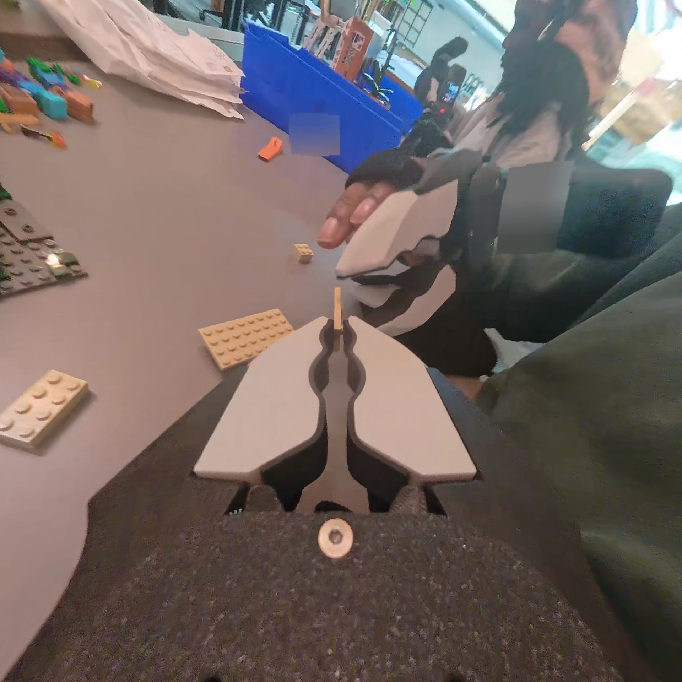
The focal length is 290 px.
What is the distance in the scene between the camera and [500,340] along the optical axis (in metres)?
0.396

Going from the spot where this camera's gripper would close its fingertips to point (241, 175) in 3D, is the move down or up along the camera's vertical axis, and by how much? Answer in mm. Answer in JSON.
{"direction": "up", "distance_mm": 192}

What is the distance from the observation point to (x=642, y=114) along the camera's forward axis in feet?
12.781

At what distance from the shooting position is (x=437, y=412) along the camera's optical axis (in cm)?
7.9

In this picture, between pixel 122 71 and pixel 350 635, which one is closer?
pixel 350 635

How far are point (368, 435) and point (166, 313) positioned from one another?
18.2 cm

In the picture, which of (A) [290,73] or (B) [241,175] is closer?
(B) [241,175]

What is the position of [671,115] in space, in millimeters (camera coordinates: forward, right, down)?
(3792, 4381, -2982)

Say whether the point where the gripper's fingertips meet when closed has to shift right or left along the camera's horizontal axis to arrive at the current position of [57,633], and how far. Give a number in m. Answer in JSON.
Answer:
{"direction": "left", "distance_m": 0.040}

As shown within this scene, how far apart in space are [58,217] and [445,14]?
232.53 inches

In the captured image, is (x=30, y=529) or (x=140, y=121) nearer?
(x=30, y=529)

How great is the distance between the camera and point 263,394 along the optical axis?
0.274ft

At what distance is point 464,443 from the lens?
0.232 feet

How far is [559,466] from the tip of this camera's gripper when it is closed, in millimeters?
194

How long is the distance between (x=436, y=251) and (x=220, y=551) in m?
0.201

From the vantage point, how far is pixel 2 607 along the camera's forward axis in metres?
0.100

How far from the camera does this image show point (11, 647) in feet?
0.318

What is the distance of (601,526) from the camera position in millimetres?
173

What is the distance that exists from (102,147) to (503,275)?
43.3 centimetres

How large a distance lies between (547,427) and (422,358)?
0.358ft

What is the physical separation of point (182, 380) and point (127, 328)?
4.8cm

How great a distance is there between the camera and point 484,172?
0.569 ft

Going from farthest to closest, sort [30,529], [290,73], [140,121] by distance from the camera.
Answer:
[290,73], [140,121], [30,529]

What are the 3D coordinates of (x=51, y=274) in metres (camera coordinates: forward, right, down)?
(0.171, -0.173, -0.040)

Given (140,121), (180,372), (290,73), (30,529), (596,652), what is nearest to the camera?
(596,652)

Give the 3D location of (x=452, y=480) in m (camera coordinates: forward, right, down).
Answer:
(0.063, 0.024, 0.031)

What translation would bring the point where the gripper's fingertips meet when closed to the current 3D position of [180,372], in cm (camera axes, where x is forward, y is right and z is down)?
(3.4, -9.8, 2.9)
